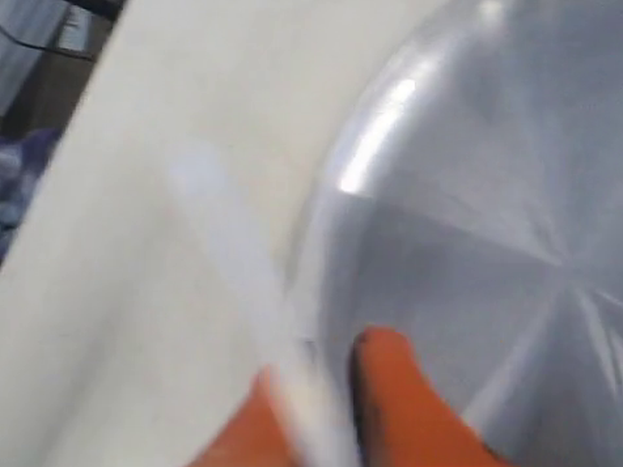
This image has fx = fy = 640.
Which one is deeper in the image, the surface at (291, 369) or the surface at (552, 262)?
the surface at (552, 262)
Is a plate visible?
yes
